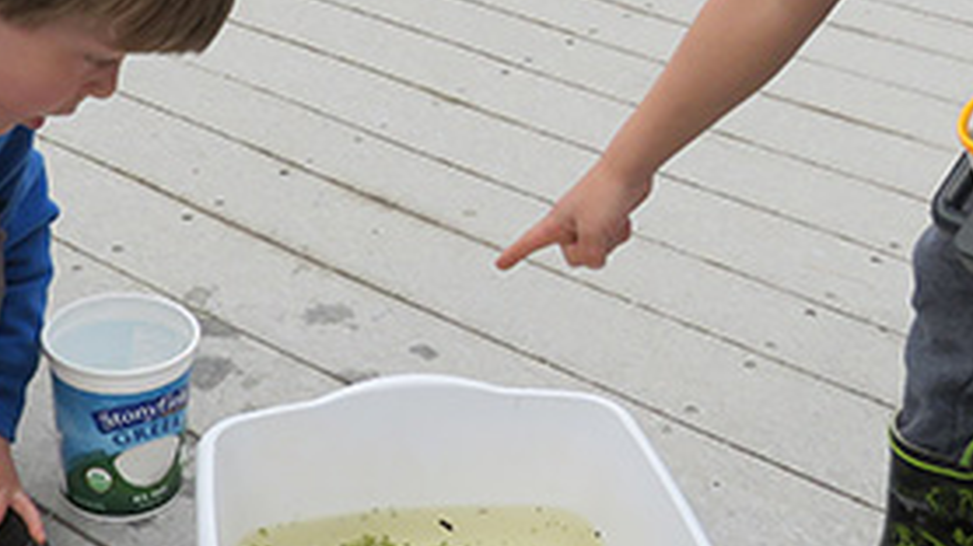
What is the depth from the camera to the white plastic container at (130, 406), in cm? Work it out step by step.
Edge pixels: (120, 292), (120, 520)
Physical size across the view ≈ 18.8 cm
Size in the image = 520 - 292 = 228 px
Focal length ≈ 1630 px
Depth = focal length * physical size / size in the image = 1630 * 18.8 / 228 = 134.4 cm
